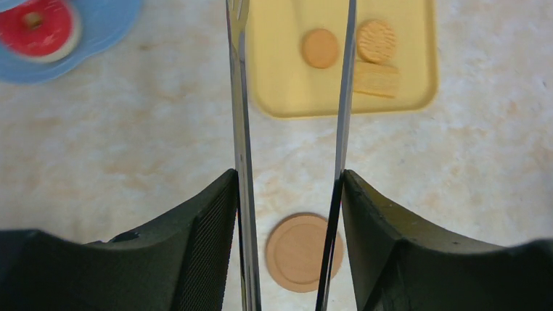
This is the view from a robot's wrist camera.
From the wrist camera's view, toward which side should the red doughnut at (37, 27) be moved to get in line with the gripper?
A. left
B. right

B. right

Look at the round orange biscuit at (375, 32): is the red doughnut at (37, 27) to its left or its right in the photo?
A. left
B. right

A. left

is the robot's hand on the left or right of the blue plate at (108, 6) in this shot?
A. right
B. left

A. right

